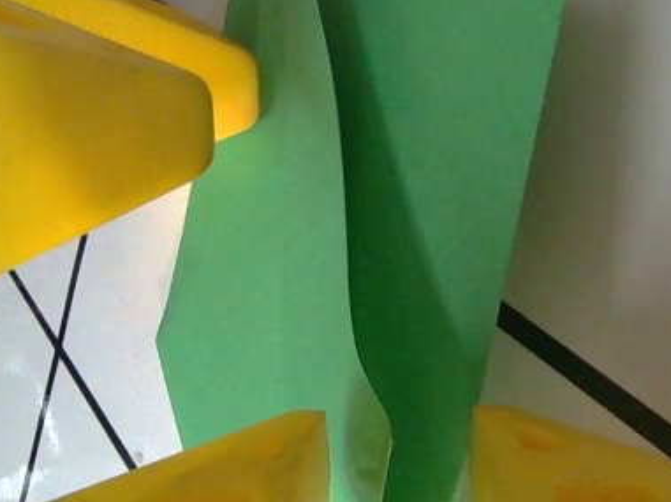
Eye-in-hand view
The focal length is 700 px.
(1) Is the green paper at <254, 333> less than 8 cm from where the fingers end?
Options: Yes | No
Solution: Yes
